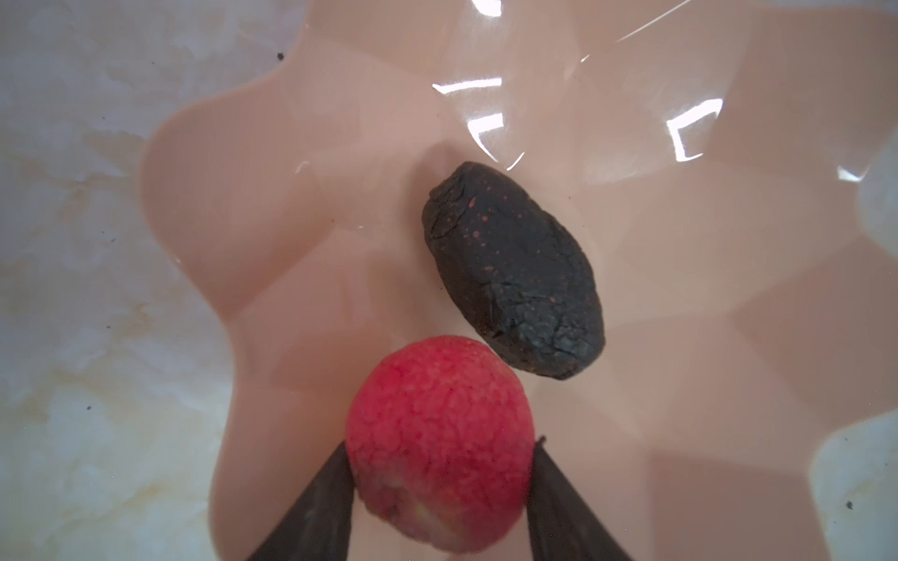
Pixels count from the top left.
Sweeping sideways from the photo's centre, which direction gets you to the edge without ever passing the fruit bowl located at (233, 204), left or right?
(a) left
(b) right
b
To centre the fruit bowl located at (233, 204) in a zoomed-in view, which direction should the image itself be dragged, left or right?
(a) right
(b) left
a
